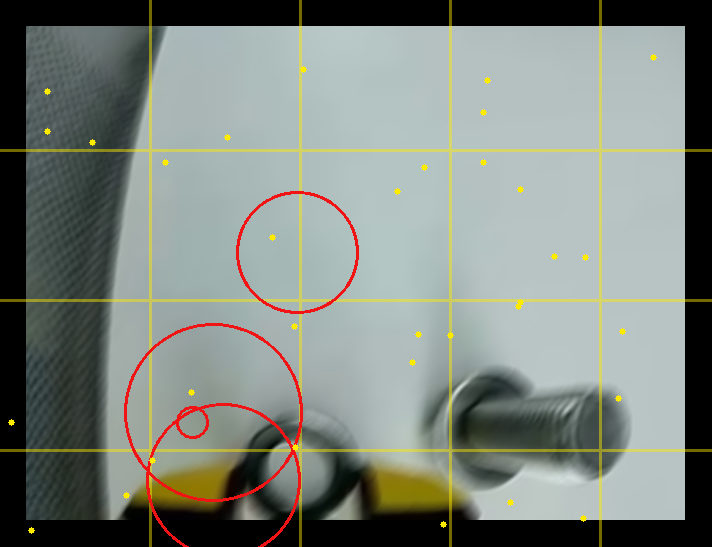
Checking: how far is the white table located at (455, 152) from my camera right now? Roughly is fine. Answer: 0.17 m.
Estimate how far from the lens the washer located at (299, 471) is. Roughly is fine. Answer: 0.12 m.
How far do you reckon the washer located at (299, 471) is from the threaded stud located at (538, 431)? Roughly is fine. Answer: 0.08 m.
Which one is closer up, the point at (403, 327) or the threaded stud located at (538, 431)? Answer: The threaded stud located at (538, 431).
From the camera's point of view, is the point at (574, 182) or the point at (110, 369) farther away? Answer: The point at (574, 182).
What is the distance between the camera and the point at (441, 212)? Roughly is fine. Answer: 0.16 m.
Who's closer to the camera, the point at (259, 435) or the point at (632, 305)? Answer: The point at (259, 435).
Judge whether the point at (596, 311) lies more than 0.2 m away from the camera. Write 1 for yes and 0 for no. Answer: 0
